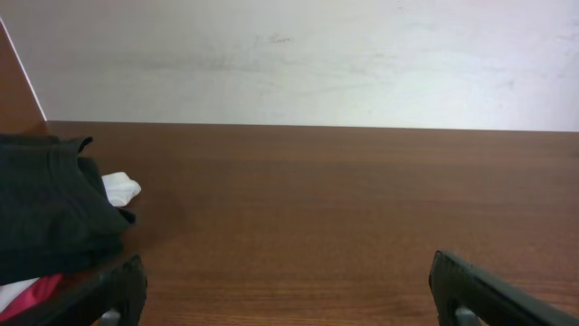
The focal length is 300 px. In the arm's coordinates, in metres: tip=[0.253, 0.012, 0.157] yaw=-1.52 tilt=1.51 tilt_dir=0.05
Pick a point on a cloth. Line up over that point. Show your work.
Cloth: at (121, 186)
Where the gripper would land: below the image
Offset right in the image ~ -0.218 m
Offset up in the image ~ 0.247 m
Image right, in the arm's axes = (cos(yaw), sin(yaw)) = (cos(-1.52), sin(-1.52)) = (0.051, -0.999)
Image up, in the arm's axes = (-sin(yaw), cos(yaw)) = (0.999, 0.051)
Move = offset right * image right + offset up * image up = -0.218 * (0.051, -0.999) + 0.247 * (0.999, 0.051) = (0.236, 0.230) m
New position = tip + move = (0.253, 0.012) + (0.236, 0.230) = (0.489, 0.242) m
Length of the move = sqrt(0.236**2 + 0.230**2) = 0.330 m
Already lined up (within 0.02 m)? 0.330 >= 0.02, so no
